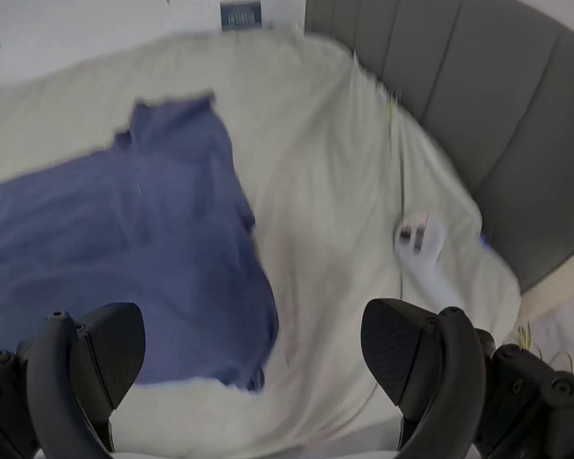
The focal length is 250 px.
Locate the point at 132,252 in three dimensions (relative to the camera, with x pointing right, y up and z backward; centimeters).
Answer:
(-17.8, -3.3, -25.2)

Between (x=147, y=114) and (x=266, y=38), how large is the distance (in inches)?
27.29

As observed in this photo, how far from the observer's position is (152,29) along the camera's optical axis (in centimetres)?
70.0

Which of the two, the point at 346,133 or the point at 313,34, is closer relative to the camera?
the point at 346,133

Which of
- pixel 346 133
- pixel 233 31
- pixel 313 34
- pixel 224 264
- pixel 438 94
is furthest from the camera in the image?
pixel 233 31

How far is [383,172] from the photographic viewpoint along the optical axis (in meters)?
0.38

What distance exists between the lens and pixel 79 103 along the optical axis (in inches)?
18.45

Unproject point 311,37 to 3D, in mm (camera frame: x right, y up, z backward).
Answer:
(103, 646, -673)

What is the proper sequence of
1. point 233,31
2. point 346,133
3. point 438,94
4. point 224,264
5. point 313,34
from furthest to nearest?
1. point 233,31
2. point 313,34
3. point 346,133
4. point 438,94
5. point 224,264

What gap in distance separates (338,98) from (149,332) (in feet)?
1.74

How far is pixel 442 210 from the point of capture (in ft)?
1.07

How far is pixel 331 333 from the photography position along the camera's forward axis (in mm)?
256

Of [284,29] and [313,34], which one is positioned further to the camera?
[284,29]

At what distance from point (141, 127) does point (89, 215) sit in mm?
210

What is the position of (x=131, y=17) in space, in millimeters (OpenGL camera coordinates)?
(-634, 865, -616)

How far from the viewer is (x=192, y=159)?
0.35 metres

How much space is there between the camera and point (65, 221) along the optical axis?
0.904ft

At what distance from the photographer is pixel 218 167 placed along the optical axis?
0.35 metres

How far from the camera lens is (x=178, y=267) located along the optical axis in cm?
25.8

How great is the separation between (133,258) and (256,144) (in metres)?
0.26

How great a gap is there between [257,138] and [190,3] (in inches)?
34.21

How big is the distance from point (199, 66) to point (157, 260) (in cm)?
62.8

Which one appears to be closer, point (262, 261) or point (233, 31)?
point (262, 261)
